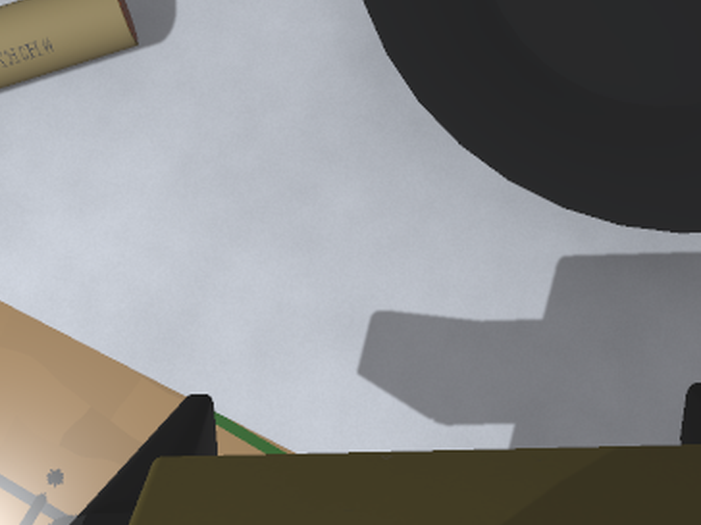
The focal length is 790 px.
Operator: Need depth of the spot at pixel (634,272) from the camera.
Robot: 0.232 m
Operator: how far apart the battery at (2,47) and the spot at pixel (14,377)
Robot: 0.092 m
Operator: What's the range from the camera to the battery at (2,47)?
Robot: 0.215 m
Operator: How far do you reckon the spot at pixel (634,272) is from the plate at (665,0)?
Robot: 0.082 m
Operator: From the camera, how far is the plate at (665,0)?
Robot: 0.240 m
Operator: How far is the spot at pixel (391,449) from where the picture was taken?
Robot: 0.223 m
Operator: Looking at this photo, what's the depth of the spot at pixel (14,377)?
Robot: 0.223 m
